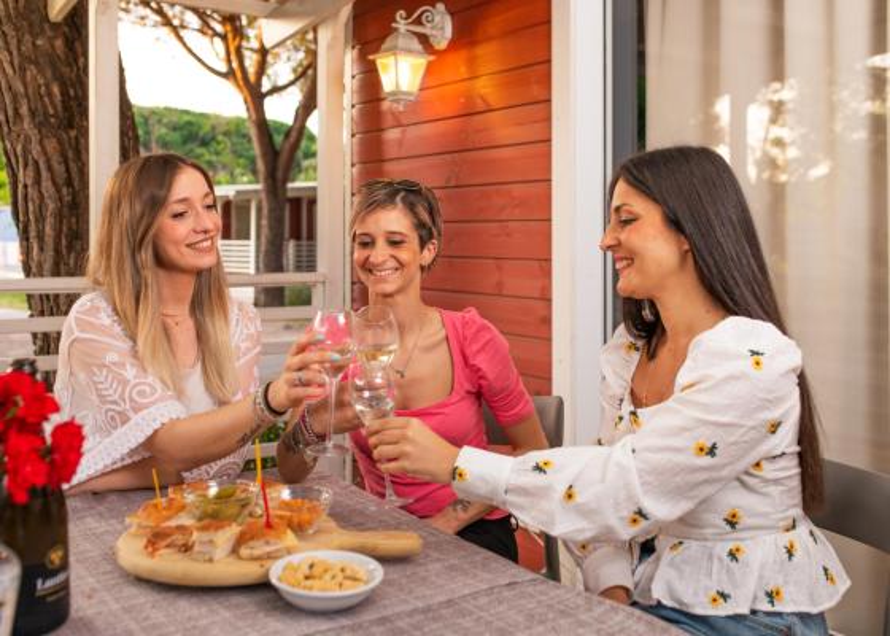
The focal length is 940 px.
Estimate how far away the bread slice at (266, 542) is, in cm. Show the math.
Edge pixels: (235, 544), (298, 541)
Actual size ≈ 9.3 cm
Size in pixels = √((298 − 235)² + (544 − 541)²) = 63 px
Distance = focal length × actual size / size in pixels = 940 × 9.3 / 63 = 138.8 cm
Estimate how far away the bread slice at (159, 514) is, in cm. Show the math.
Edge pixels: (126, 528), (181, 500)
Actual size ≈ 9.8 cm
Size in pixels = √((181 − 126)² + (528 − 500)²) = 62 px
Distance = focal length × actual size / size in pixels = 940 × 9.8 / 62 = 148.6 cm
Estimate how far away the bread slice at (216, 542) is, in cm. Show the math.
Edge pixels: (192, 539), (237, 539)
Actual size ≈ 6.5 cm
Size in pixels = 237 − 192 = 45 px
Distance = focal length × actual size / size in pixels = 940 × 6.5 / 45 = 135.8 cm
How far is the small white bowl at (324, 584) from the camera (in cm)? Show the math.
Edge pixels: (268, 578), (384, 578)
Actual size ≈ 15.3 cm
Size in pixels = 384 − 268 = 116 px
Distance = focal length × actual size / size in pixels = 940 × 15.3 / 116 = 124.0 cm
